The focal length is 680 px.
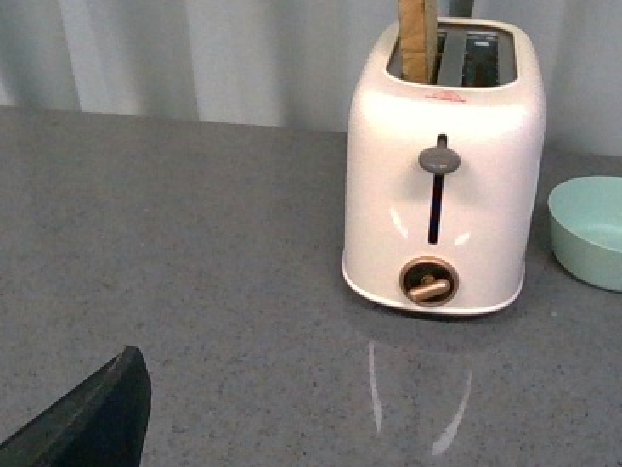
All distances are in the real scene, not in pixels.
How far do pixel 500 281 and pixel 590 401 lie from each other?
0.095 m

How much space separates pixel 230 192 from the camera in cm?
65.3

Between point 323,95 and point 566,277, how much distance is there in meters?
0.360

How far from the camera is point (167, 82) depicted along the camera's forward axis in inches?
31.92

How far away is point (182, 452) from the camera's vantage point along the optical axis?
0.388 metres

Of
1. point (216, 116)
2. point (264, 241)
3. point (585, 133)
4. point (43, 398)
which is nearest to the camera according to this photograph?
point (43, 398)

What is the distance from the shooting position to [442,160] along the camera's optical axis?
0.380 meters

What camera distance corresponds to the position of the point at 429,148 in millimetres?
392

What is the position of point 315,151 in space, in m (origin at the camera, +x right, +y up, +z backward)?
(0.005, 0.088, -0.733)

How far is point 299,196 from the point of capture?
0.647m

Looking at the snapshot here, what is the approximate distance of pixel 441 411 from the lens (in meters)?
0.408

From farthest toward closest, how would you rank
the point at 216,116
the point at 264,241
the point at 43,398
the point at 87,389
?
the point at 216,116, the point at 264,241, the point at 43,398, the point at 87,389

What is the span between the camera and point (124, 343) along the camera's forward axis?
1.541 feet

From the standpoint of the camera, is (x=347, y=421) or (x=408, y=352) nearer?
(x=347, y=421)

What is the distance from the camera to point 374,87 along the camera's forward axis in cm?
42.6

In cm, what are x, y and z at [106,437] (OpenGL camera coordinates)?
(-2.6, -2.6, -8.7)

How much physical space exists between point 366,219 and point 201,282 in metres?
0.152

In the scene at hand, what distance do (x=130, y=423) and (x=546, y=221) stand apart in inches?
21.93

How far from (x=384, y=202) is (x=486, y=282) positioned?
0.089 meters

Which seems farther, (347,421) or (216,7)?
(216,7)

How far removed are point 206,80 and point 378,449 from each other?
0.513 m

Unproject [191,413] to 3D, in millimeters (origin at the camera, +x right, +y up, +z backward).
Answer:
(-72, -109, -414)
